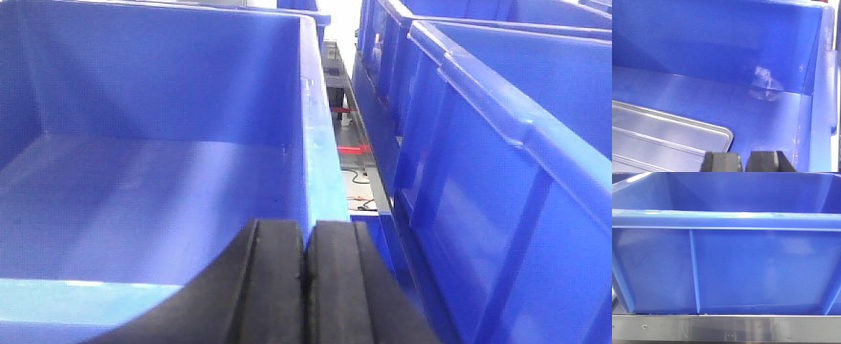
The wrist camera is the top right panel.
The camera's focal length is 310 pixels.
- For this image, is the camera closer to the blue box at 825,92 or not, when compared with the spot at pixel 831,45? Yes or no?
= yes
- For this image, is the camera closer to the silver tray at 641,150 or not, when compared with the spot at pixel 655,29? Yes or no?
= yes
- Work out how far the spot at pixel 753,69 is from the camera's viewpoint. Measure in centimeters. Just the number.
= 54.0
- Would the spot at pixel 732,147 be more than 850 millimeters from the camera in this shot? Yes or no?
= no
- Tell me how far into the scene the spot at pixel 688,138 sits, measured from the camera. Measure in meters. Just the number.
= 0.484
